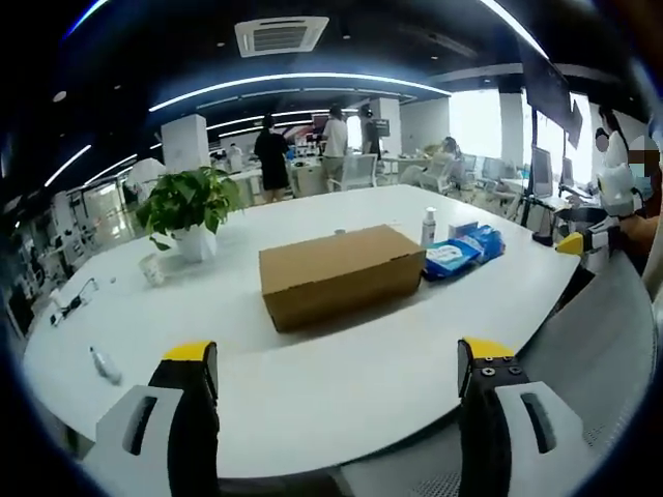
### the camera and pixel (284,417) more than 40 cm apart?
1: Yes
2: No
2

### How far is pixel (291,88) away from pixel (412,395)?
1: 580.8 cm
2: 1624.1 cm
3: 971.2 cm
1

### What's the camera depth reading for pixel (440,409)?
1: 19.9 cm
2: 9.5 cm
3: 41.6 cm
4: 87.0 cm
1

